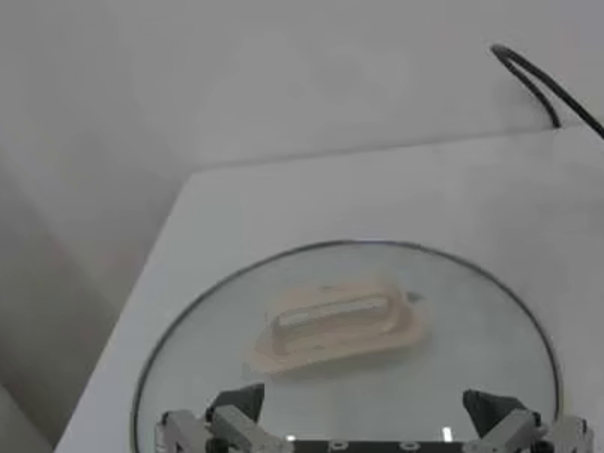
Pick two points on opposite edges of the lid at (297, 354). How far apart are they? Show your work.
Physical span ≈ 28.4 cm
Edge pixels: (141, 376), (535, 322)
Span in the image = √((535 - 141)² + (376 - 322)²) = 398 px
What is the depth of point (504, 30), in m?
0.53
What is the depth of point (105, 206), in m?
0.63
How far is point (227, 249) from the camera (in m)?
0.47
